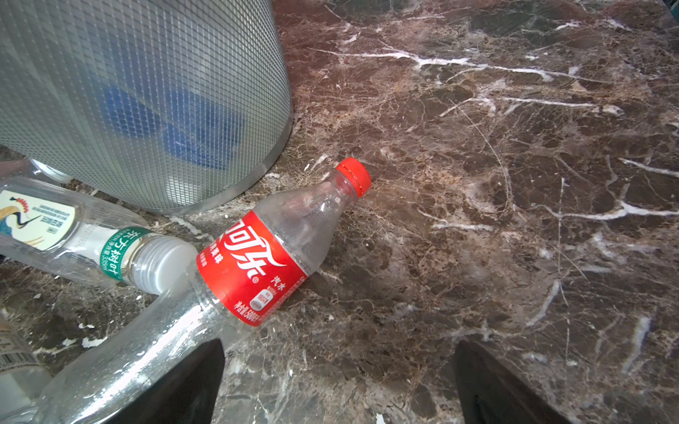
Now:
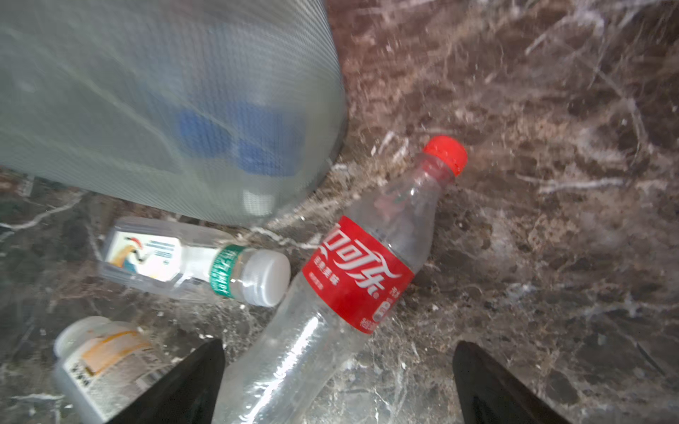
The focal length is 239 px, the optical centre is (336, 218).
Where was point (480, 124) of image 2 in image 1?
[398, 163]
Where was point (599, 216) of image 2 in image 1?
[473, 254]
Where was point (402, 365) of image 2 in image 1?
[290, 372]
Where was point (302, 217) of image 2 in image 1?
[226, 215]
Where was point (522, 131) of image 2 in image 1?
[428, 175]
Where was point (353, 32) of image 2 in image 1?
[311, 64]
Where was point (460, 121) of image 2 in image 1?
[383, 157]
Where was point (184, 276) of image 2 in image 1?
[69, 248]
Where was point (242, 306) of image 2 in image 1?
[138, 297]
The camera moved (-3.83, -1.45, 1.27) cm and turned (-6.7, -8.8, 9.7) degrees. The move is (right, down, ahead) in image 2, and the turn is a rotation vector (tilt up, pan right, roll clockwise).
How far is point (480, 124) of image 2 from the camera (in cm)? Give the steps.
In image 1: (398, 163)
Lens distortion: small
Without the rotation = (398, 163) rotated by (6.7, 8.8, -9.7) degrees = (428, 115)
Parallax in x = 428 - 480 = -52 px
Pixels from centre = 428 - 336 = 92 px
Depth = (focal length · move right - pixels from centre · move ahead) / parallax = (239 · (-3.83) - 92 · 1.27) / (-52) = (-915.37 - 116.84) / (-52) = -1032.21 / (-52) = 19.9 cm
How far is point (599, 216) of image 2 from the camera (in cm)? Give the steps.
In image 1: (473, 254)
Lens distortion: small
Without the rotation = (473, 254) rotated by (6.7, 8.8, -9.7) degrees = (528, 199)
Parallax in x = 528 - 599 = -71 px
Pixels from centre = 528 - 336 = 192 px
Depth = (focal length · move right - pixels from centre · move ahead) / parallax = (239 · (-3.83) - 192 · 1.27) / (-71) = (-915.37 - 243.84) / (-71) = -1159.21 / (-71) = 16.3 cm
